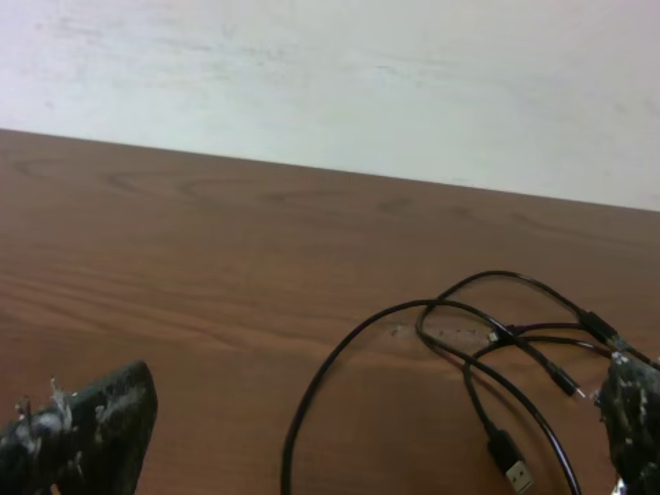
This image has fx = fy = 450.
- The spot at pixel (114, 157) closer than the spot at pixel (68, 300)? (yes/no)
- No
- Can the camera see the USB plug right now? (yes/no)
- Yes
